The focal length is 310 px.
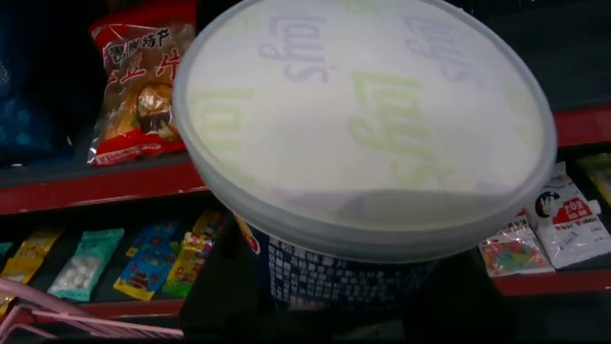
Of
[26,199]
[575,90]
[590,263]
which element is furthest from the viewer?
[590,263]

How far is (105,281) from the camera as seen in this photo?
2.744ft

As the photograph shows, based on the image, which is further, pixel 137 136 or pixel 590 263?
pixel 590 263

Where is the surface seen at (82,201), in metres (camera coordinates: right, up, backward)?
(-0.330, -0.032, -0.447)

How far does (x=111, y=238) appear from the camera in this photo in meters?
0.92

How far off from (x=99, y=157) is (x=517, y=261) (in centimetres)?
78.3

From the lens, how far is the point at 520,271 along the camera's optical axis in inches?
24.19

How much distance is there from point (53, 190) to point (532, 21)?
2.614 feet

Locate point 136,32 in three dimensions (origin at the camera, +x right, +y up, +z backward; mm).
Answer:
(-262, 225, -464)

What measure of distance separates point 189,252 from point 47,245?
1.675ft

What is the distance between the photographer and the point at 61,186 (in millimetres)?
446

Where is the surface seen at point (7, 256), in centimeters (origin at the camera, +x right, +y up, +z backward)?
(-90.1, -23.0, -91.5)

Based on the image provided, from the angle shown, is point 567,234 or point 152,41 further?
point 567,234

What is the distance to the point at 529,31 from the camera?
0.48m

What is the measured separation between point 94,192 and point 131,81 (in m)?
0.17

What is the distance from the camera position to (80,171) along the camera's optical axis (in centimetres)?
44.4

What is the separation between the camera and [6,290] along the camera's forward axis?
0.45 m

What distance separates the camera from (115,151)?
0.44 m

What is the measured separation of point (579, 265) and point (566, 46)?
0.43m

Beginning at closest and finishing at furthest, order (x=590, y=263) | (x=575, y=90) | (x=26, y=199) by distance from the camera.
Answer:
1. (x=575, y=90)
2. (x=26, y=199)
3. (x=590, y=263)

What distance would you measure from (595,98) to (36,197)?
744 millimetres

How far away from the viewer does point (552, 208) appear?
65.4 centimetres

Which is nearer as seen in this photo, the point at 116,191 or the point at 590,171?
the point at 116,191
